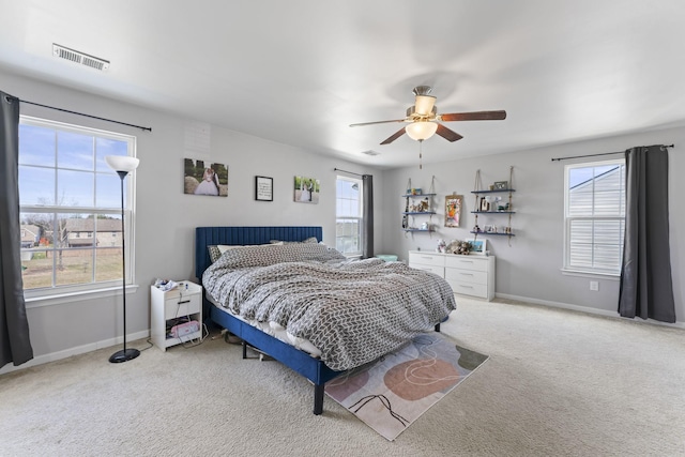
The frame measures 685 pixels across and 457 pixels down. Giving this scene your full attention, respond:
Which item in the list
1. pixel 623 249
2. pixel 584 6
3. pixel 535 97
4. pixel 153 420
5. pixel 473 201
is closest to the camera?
pixel 584 6

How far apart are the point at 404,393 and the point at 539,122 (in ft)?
10.5

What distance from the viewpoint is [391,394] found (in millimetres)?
2152

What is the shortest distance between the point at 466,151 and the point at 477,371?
11.2ft

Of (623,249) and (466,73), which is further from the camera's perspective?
(623,249)

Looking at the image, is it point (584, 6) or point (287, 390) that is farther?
point (287, 390)

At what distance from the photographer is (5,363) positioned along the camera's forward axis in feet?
7.47

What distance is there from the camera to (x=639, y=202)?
3.64 meters

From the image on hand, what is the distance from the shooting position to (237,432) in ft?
5.80

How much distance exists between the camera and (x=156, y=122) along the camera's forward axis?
3176 mm

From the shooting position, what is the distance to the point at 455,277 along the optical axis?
16.4ft

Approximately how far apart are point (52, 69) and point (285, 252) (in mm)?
2510

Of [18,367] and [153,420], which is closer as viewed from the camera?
[153,420]

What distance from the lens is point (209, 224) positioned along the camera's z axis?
11.9 feet

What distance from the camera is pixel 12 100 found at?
7.55ft

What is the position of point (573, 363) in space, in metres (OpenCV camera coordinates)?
(2.04, 1.19, 2.65)

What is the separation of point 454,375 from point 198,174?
3.33 meters

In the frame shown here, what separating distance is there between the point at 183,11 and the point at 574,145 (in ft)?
15.9

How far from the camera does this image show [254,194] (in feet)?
13.4

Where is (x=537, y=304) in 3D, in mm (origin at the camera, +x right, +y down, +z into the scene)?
(2933, 1141, 4508)

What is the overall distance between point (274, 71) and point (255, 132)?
168 cm

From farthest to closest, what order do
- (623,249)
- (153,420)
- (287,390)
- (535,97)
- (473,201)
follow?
(473,201) > (623,249) > (535,97) > (287,390) > (153,420)

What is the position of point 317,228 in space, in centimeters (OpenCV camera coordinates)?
(-40, 0, 483)
